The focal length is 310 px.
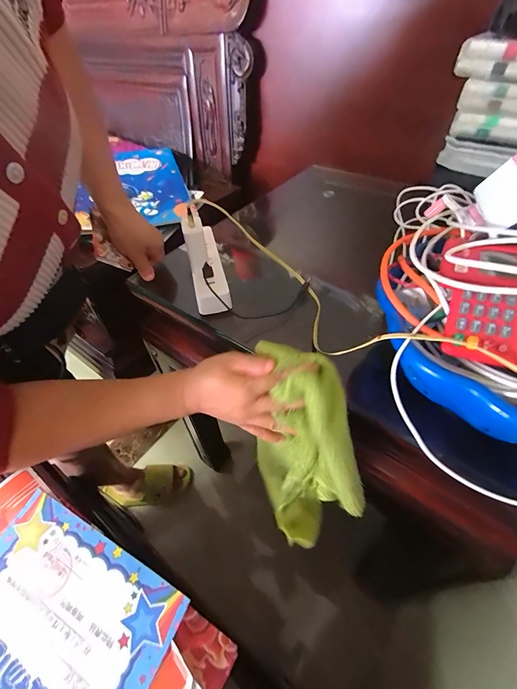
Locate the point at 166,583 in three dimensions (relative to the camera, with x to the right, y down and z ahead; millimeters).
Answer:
(-84, 218, 280)

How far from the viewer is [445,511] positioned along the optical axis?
0.330 meters

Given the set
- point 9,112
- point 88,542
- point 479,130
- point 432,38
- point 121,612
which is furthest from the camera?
point 432,38

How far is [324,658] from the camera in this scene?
130.4cm

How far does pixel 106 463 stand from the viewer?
0.760m

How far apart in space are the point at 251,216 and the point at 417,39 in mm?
573

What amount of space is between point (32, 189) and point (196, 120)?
87.7 centimetres

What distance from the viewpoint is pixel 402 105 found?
0.664m

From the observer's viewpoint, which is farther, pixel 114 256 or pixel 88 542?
pixel 114 256

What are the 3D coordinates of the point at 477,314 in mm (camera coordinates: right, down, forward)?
(167, -23, 234)

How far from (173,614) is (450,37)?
3.126 feet

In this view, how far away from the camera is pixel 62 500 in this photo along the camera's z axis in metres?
0.338

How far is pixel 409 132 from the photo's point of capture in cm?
66.8

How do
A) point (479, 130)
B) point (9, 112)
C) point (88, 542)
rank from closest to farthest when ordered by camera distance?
point (9, 112)
point (88, 542)
point (479, 130)

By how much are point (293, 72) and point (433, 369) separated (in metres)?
0.906

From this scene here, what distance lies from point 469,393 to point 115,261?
0.442m

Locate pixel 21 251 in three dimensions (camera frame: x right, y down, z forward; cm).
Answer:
(-17.9, -7.0, 23.0)

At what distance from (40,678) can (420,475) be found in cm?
39.3

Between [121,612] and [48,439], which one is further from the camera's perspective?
[48,439]

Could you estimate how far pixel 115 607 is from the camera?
10.83 inches

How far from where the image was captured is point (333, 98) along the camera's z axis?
0.758 m

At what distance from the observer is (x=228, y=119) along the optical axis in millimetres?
848

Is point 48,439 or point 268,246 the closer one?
point 48,439
